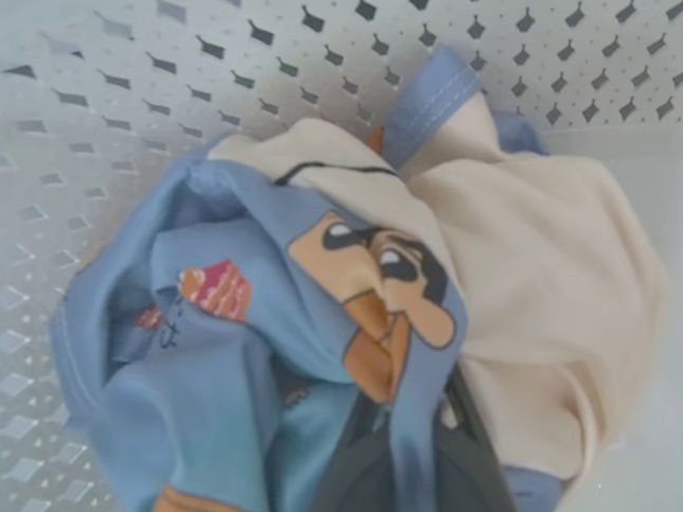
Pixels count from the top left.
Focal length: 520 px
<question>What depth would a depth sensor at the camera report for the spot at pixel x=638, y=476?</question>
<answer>about 146 mm</answer>
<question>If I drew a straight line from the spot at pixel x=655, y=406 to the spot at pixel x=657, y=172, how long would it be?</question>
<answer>about 74 mm</answer>
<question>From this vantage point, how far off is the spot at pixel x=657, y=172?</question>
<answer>about 142 mm</answer>
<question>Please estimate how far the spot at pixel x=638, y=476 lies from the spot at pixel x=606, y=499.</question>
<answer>about 13 mm</answer>
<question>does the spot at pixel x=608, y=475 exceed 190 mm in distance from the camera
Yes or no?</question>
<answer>no</answer>
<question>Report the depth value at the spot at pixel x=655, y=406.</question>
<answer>about 147 mm</answer>
